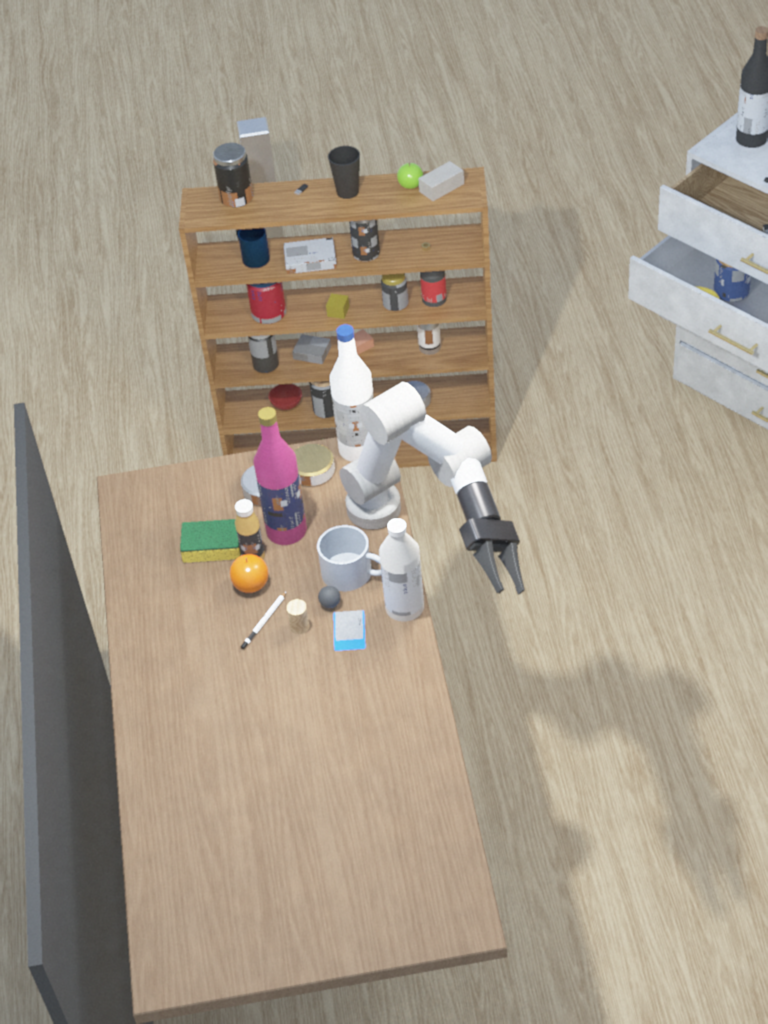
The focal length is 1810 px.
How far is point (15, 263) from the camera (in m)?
5.413
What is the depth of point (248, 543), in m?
3.229
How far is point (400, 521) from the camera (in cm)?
303.0
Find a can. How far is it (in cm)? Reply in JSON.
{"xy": [314, 464], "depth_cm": 338.5}
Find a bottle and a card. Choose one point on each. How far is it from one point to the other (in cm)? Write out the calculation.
Bottle: pixel (248, 530), depth ≈ 320.4 cm
Card: pixel (349, 630), depth ≈ 315.3 cm
Difference across the image ≈ 25.1 cm
Depth difference = 320.4 - 315.3 = 5.1 cm
Straight-line distance = √(difference across the image² + depth difference²) = √(25.1² + 5.1²) = 25.6 cm
